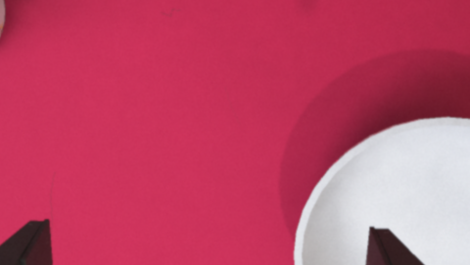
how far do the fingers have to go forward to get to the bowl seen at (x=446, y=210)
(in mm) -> approx. 76 millimeters
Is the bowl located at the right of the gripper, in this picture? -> yes
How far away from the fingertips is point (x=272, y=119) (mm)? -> approx. 88 millimeters
